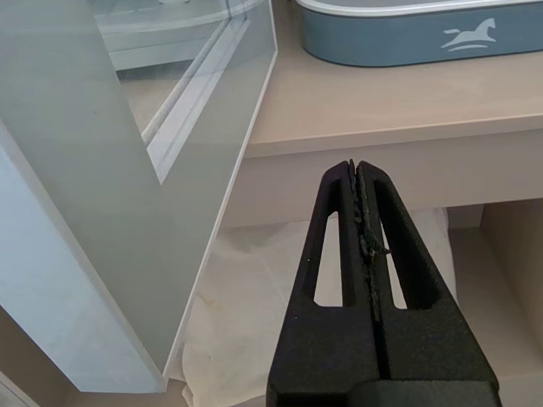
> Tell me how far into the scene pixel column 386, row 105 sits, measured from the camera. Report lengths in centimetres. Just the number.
37.6
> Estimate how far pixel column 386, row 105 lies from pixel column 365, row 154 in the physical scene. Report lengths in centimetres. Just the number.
5.3
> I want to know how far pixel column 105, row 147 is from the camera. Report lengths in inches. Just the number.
5.7
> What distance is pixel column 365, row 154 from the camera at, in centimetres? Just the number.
36.3
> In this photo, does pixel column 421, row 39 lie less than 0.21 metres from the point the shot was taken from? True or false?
false
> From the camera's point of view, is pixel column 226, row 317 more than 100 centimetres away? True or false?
false
